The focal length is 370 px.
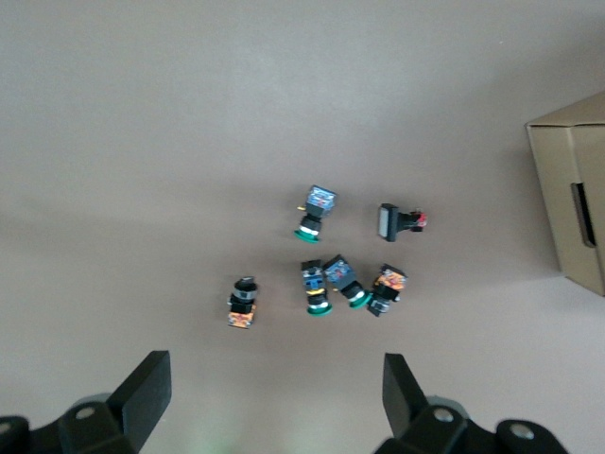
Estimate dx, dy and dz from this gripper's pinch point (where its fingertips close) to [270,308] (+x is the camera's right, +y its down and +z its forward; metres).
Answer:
(-0.043, 0.067, 0.415)

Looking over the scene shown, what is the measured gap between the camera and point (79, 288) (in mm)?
573

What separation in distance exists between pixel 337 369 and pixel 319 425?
11.6 cm

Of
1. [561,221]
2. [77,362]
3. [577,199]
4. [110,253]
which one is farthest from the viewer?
[77,362]

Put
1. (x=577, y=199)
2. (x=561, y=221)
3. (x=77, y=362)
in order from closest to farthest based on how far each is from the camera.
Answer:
(x=577, y=199) < (x=561, y=221) < (x=77, y=362)

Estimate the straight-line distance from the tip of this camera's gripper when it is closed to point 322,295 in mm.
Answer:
379

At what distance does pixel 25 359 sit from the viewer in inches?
23.86

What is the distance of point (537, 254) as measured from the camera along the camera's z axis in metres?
0.553

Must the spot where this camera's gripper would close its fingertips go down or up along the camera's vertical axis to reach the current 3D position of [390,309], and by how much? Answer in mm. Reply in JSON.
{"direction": "down", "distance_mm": 69}

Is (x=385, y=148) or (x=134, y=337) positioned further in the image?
(x=134, y=337)

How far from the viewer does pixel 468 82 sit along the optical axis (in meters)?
0.493

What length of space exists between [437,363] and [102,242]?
22.29 inches

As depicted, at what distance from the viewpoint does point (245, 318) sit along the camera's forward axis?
1.814 ft

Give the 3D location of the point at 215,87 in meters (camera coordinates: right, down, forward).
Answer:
(-0.123, -0.193, 0.497)

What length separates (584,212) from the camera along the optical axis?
0.450 m

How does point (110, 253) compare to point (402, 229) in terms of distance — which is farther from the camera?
point (110, 253)

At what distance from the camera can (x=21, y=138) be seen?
51.7cm

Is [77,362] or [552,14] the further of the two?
[77,362]

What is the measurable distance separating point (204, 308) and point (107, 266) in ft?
0.536

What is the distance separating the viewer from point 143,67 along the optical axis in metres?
0.492

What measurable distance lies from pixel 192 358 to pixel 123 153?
0.341 meters

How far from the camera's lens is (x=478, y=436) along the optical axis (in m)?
0.102

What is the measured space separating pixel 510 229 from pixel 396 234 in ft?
0.562

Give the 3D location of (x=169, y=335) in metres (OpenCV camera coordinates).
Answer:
(-0.220, 0.174, 0.592)

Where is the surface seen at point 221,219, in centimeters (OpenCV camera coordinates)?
(-12.4, -1.3, 54.4)

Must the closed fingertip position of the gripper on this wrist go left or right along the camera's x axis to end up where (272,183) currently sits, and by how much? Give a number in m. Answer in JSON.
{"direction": "left", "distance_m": 0.036}

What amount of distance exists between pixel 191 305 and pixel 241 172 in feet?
0.748
